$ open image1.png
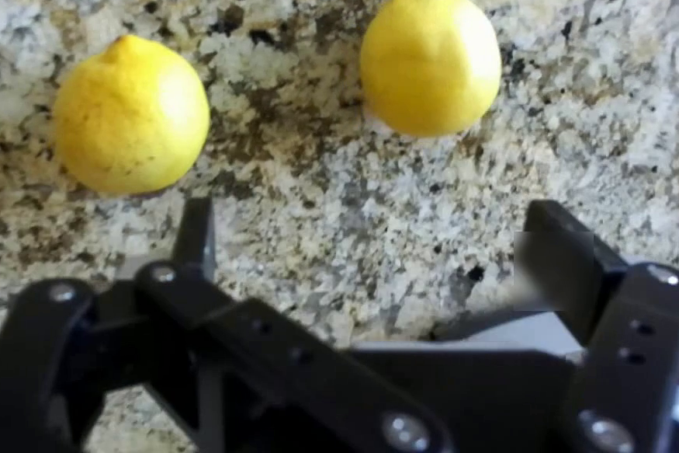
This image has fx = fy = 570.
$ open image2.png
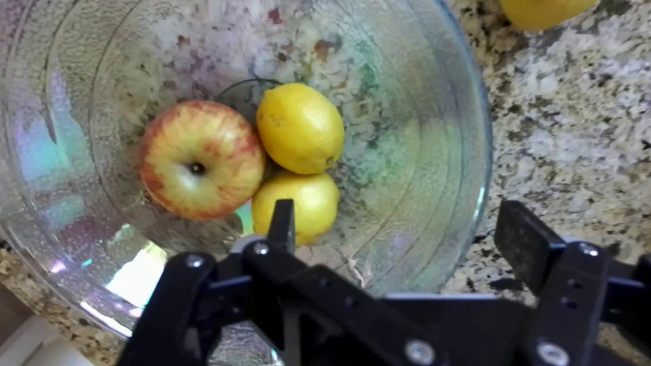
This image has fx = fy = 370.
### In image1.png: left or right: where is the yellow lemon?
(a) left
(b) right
(a)

